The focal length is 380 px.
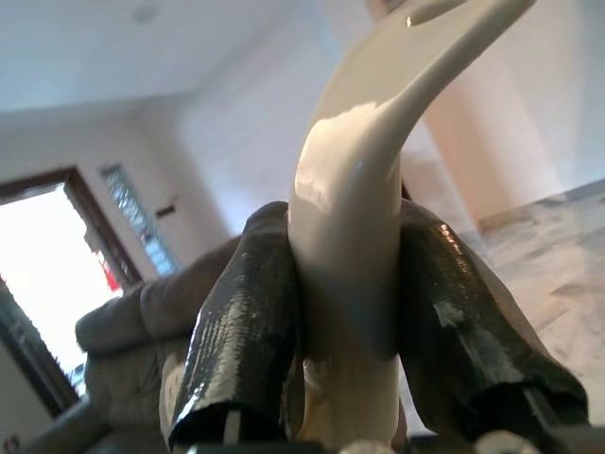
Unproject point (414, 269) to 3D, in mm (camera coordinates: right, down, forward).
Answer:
(19, 9, 66)

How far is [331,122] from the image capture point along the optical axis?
0.215ft

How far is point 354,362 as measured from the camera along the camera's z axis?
2.93 inches

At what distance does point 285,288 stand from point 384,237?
19 mm

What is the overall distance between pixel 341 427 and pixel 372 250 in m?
0.04

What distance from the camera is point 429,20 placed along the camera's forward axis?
6.3 cm

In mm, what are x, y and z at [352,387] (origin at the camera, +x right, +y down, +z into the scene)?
(10, 35, 78)

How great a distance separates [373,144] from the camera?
5.8 centimetres

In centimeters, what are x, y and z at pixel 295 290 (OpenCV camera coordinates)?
(-0.1, 1.3, 6.7)

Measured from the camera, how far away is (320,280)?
0.07 meters

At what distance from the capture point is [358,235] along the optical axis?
0.06 meters

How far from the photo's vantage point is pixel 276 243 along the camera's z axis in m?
0.07

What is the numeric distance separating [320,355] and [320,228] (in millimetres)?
27

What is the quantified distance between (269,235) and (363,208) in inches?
0.77

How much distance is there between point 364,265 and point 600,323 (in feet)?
4.08

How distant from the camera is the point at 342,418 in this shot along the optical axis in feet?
0.27

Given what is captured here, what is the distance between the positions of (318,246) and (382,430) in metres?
0.05

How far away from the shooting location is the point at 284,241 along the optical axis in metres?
0.07
